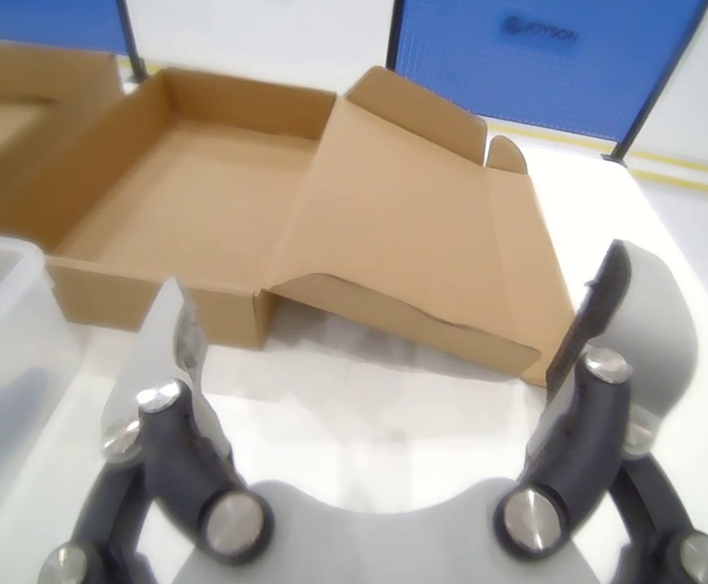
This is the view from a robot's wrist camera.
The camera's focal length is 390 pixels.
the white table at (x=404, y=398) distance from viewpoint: 11.5 inches.
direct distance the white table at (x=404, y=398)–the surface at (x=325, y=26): 88.1 inches.
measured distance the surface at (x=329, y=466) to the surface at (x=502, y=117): 96.2 inches.
